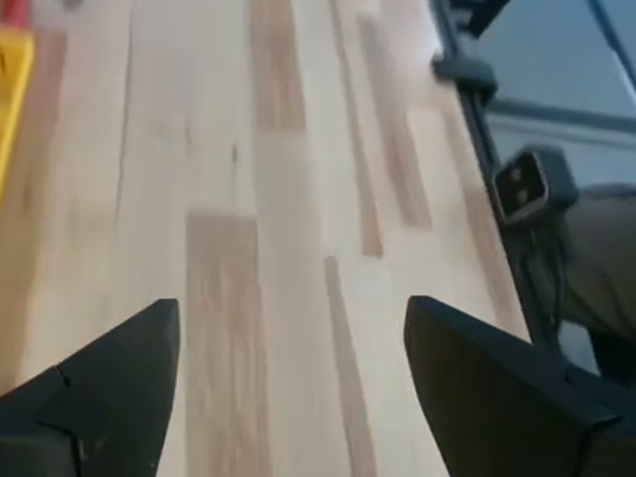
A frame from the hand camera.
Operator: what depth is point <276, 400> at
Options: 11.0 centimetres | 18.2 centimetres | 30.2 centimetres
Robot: 30.2 centimetres
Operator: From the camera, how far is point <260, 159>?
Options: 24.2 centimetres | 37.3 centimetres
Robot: 37.3 centimetres
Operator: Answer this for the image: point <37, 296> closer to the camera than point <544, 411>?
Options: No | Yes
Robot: No
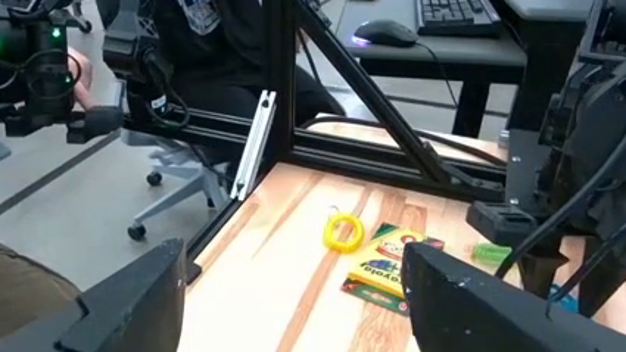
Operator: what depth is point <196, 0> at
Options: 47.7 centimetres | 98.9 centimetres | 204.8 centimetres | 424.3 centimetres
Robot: 98.9 centimetres
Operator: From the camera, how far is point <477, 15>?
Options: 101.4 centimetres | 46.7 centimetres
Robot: 101.4 centimetres
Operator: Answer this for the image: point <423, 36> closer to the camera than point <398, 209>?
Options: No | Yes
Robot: No
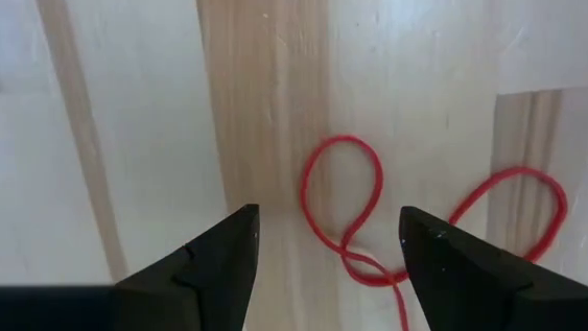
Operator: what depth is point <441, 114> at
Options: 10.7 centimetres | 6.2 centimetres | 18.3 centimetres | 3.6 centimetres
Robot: 10.7 centimetres
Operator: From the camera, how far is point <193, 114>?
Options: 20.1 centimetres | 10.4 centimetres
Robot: 10.4 centimetres
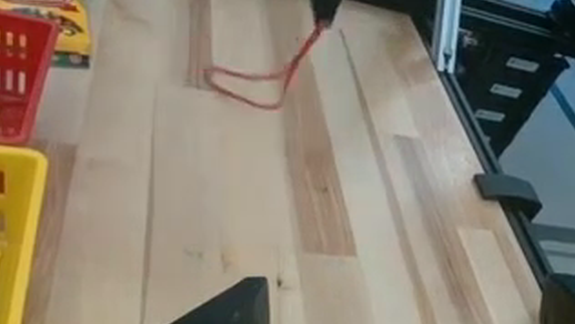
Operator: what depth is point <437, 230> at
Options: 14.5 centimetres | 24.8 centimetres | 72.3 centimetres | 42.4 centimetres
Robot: 42.4 centimetres
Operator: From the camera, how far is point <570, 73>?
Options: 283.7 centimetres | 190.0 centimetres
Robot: 283.7 centimetres
